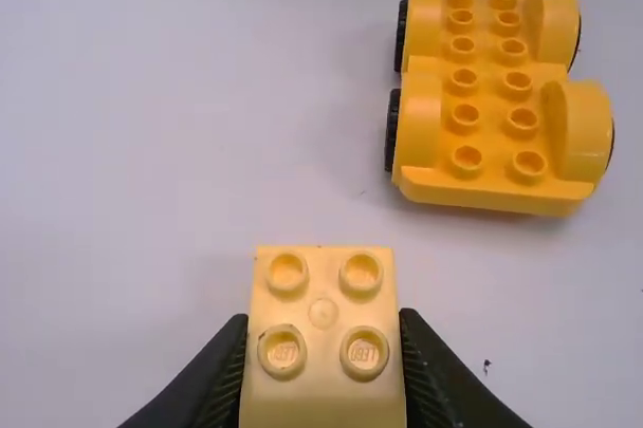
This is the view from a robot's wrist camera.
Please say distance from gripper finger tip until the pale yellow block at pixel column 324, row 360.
1.3cm.
